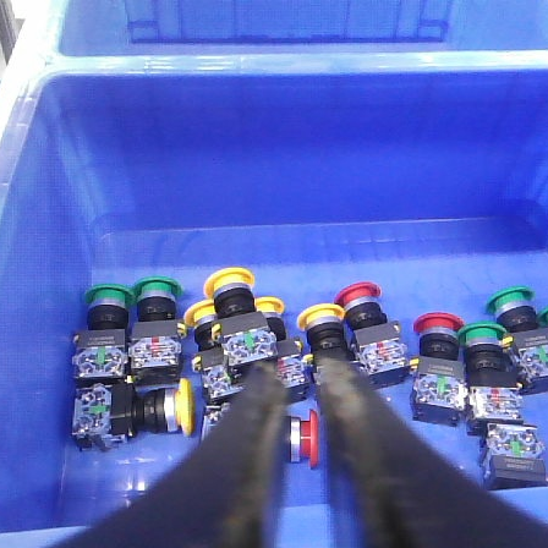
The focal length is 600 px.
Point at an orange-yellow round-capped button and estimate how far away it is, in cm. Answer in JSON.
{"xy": [225, 275], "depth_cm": 43.5}
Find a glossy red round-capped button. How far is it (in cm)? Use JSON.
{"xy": [436, 318], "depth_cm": 45.2}
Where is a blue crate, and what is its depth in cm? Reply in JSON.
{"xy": [114, 27], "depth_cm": 63.3}
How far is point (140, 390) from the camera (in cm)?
41.7
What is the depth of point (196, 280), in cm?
50.0
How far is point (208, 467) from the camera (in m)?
0.082
